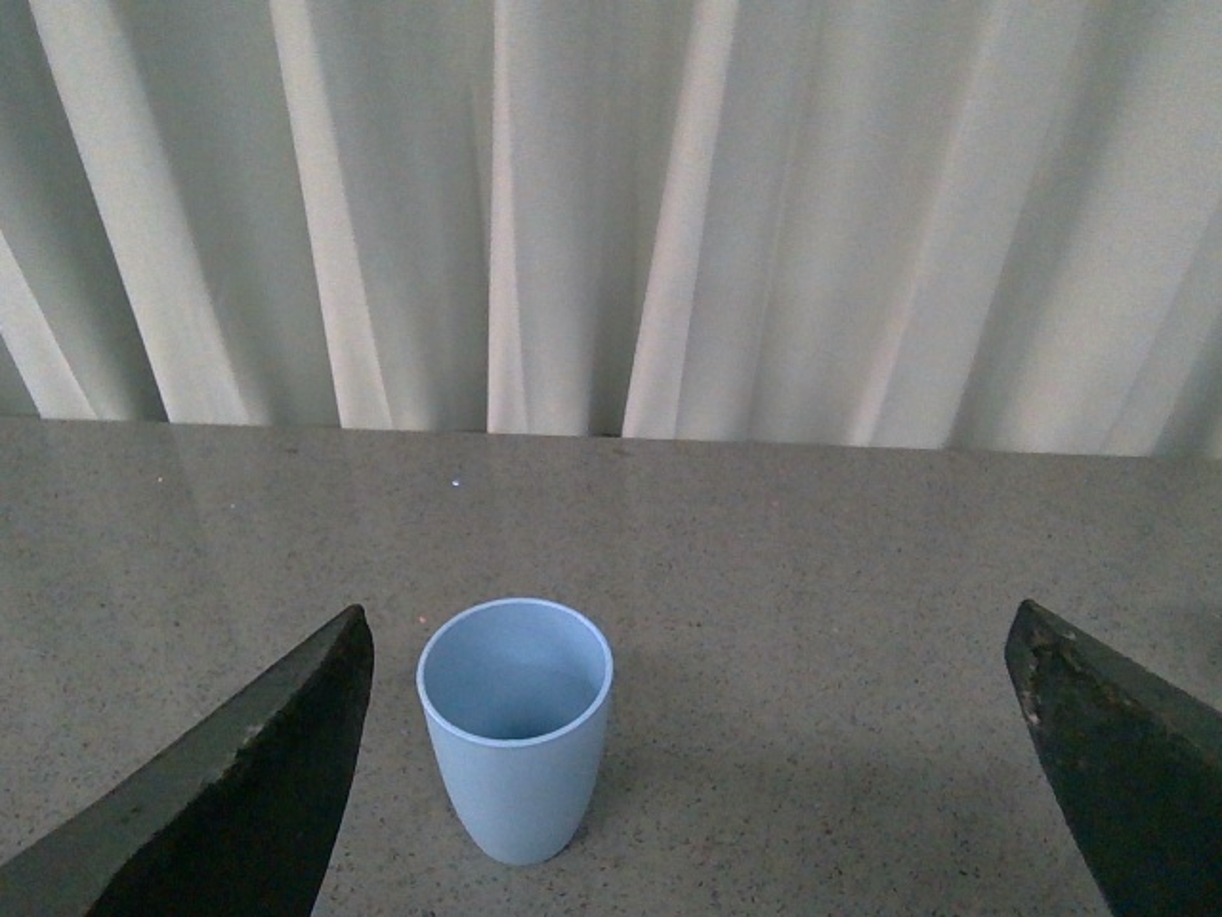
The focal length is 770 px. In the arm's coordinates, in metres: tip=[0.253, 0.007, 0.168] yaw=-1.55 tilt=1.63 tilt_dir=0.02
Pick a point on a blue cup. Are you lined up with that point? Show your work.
Blue cup: pixel (516, 673)
Going straight down, the gripper lands: below the image
Error right in the image ≈ -0.047 m
Error up in the image ≈ 0.192 m
Image right, in the arm's axes = (cos(yaw), sin(yaw)) = (cos(-1.55), sin(-1.55)) = (0.021, -1.000)
Image up, in the arm's axes = (-sin(yaw), cos(yaw)) = (1.000, 0.021)
Move = error right * image right + error up * image up = -0.047 * (0.021, -1.000) + 0.192 * (1.000, 0.021) = (0.191, 0.051) m
Target = tip + move = (0.253, 0.007) + (0.191, 0.051) = (0.444, 0.058) m
Distance to move = sqrt(0.191^2 + 0.051^2) = 0.198 m
Lined up (within 0.02 m)? 0.198 >= 0.02, so no
